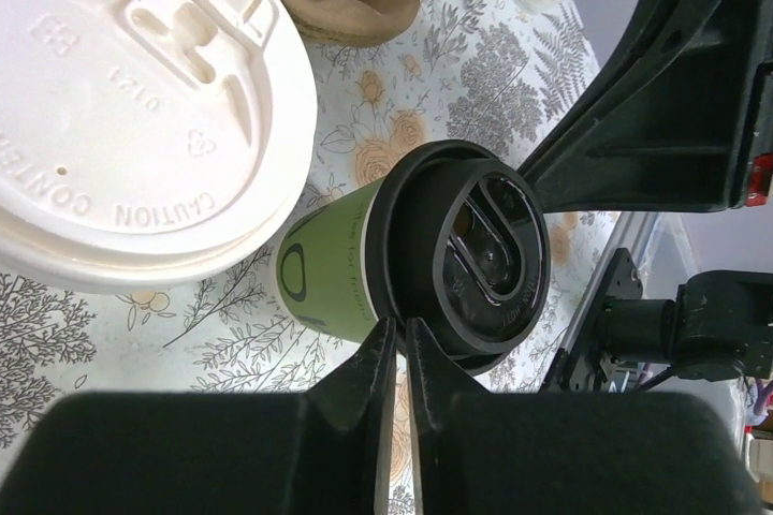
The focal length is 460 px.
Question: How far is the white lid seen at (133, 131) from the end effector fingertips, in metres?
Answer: 0.090

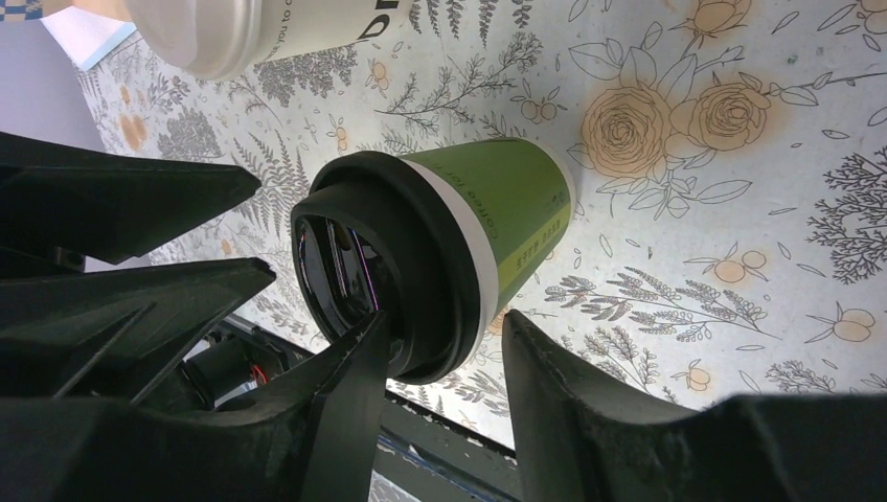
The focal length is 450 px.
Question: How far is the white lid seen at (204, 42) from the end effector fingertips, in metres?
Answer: 0.136

